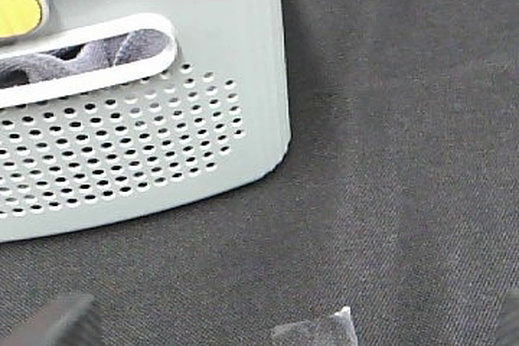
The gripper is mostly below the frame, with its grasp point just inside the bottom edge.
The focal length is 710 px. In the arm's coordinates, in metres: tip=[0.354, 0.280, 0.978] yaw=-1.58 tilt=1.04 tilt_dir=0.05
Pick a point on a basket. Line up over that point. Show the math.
Basket: pixel (129, 150)
Going straight down, the gripper lands: below the image
Error right in the image ≈ -0.106 m
Error up in the image ≈ 0.195 m
Image right, in the arm's axes = (cos(yaw), sin(yaw)) = (cos(-1.58), sin(-1.58)) = (-0.009, -1.000)
Image up, in the arm's axes = (-sin(yaw), cos(yaw)) = (1.000, -0.009)
Move = error right × image right + error up × image up = -0.106 × (-0.009, -1.000) + 0.195 × (1.000, -0.009) = (0.196, 0.104) m
Target = tip + move = (0.354, 0.280) + (0.196, 0.104) = (0.550, 0.384) m
Distance to move = √(0.196² + 0.104²) = 0.222 m
Lined up before moving (within 0.02 m)? 0.222 ≥ 0.02, so no
